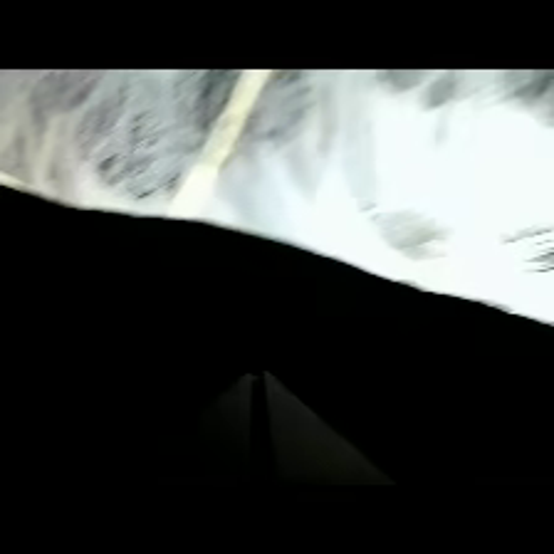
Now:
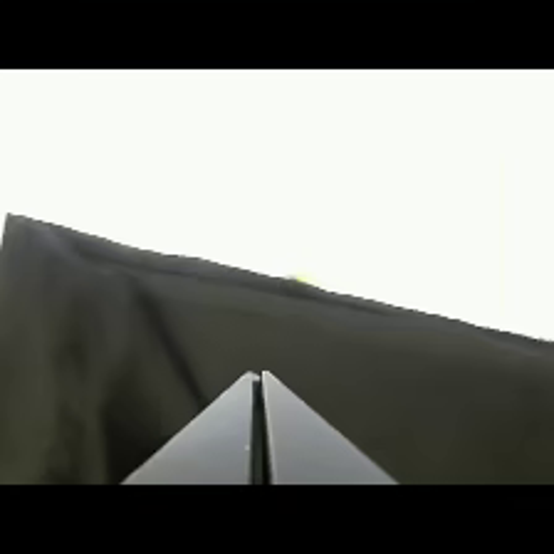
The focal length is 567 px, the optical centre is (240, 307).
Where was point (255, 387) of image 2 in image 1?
on the gripper
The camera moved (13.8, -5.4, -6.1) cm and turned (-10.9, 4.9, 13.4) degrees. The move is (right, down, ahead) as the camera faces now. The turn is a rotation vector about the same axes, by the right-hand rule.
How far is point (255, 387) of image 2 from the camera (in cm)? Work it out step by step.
In image 1: it moves with the camera, so can't triangulate
Depth ≈ 15.6 cm
